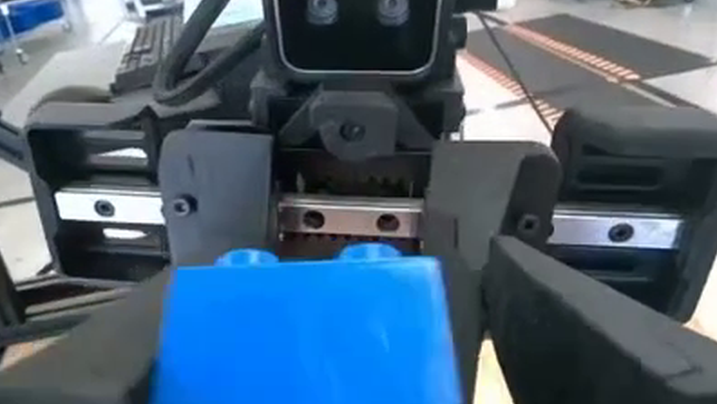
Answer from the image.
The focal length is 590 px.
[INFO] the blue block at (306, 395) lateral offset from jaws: left 1.0 centimetres
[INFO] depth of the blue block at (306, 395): 6.1 centimetres
